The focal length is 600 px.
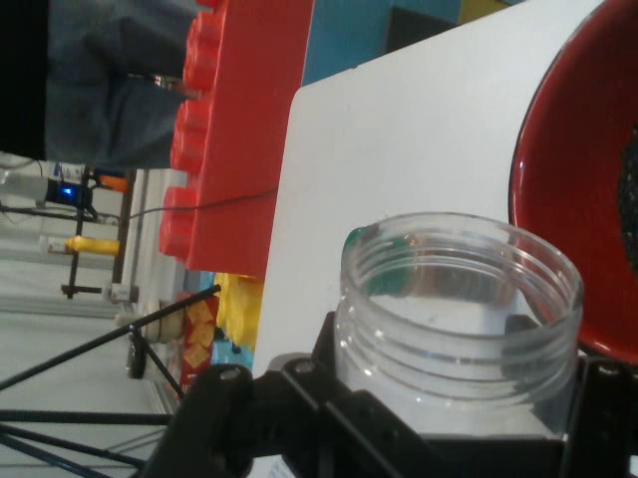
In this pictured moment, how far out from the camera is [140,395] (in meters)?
1.799

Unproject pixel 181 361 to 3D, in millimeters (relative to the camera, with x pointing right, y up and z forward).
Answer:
(-274, -243, 1176)

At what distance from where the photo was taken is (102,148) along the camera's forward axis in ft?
3.721

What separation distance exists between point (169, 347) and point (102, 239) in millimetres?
989

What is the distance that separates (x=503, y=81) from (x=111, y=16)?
34.22 inches

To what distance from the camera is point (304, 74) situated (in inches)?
40.48

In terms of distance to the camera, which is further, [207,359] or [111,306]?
[111,306]

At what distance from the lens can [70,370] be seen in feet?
6.321

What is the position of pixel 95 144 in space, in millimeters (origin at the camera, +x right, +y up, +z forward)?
(-422, 172, 1126)

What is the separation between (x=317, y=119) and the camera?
692 mm

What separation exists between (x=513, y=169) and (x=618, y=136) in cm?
4.9

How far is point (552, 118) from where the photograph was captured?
0.919 ft

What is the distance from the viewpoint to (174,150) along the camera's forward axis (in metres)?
1.016

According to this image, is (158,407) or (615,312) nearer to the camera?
(615,312)

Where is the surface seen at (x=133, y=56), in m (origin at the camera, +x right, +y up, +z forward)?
(-0.344, 0.329, 1.103)

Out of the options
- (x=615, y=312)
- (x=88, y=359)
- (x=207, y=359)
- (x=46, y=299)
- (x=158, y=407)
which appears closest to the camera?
(x=615, y=312)

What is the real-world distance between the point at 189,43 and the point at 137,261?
1209mm

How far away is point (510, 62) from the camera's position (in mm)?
396

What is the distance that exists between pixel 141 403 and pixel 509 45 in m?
1.608

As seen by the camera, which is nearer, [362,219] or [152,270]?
[362,219]

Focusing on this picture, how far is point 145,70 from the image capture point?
3.720ft

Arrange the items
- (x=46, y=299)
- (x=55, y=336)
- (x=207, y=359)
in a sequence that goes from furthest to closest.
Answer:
(x=46, y=299)
(x=55, y=336)
(x=207, y=359)

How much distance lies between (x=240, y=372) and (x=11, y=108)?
107.5 cm
